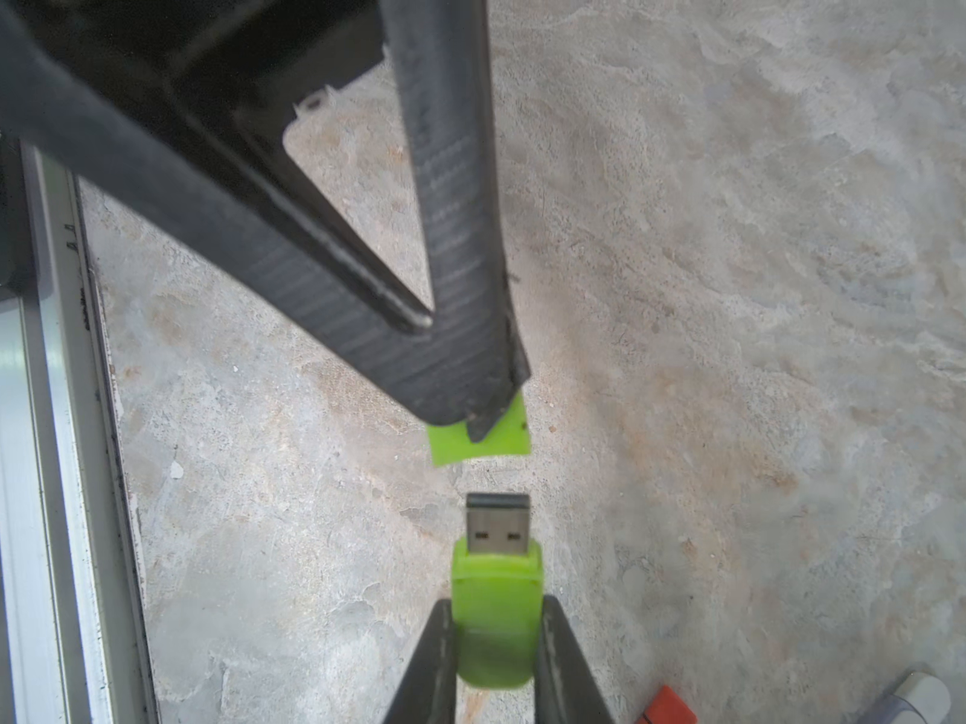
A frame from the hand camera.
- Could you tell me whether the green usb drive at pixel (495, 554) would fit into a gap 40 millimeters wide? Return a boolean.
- true
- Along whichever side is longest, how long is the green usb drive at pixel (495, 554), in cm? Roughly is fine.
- 4 centimeters end to end.
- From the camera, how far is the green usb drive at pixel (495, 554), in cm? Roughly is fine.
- Around 8 centimeters.
